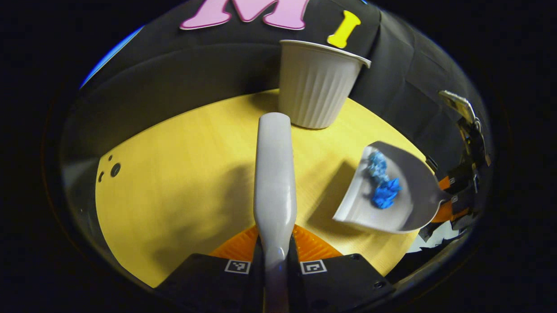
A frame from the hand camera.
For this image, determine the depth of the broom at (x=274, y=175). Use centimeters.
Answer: about 12 centimeters
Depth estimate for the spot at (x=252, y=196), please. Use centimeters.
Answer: about 25 centimeters
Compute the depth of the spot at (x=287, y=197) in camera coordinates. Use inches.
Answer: about 4 inches
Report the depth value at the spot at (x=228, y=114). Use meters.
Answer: about 0.40 meters
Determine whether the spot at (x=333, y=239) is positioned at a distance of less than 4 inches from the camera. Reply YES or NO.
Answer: NO
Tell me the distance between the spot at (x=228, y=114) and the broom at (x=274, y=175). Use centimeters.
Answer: about 36 centimeters
